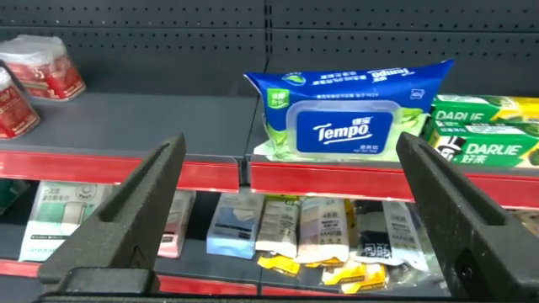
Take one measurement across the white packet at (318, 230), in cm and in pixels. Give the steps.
Real span ≈ 11.2 cm
Endpoints: (300, 230), (347, 230)
Span in pixels = 347 - 300 = 47 px
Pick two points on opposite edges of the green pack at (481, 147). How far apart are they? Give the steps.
Real span ≈ 4.5 cm
Endpoints: (481, 164), (482, 123)
Span in pixels = √((482 - 481)² + (164 - 123)²) = 41 px
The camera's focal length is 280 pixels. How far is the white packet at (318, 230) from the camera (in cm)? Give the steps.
Distance from the camera = focal length × real span / span in pixels = 280 × 11.2 / 47 = 66.7 cm
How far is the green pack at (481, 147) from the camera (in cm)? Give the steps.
Distance from the camera = focal length × real span / span in pixels = 280 × 4.5 / 41 = 30.7 cm
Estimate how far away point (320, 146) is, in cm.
29.4
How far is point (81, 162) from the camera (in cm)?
35.2
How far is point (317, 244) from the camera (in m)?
0.632
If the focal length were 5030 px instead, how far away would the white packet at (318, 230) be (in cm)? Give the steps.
Distance from the camera = focal length × real span / span in pixels = 5030 × 11.2 / 47 = 1198.6 cm
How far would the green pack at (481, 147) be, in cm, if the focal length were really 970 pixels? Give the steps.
Distance from the camera = focal length × real span / span in pixels = 970 × 4.5 / 41 = 106.5 cm
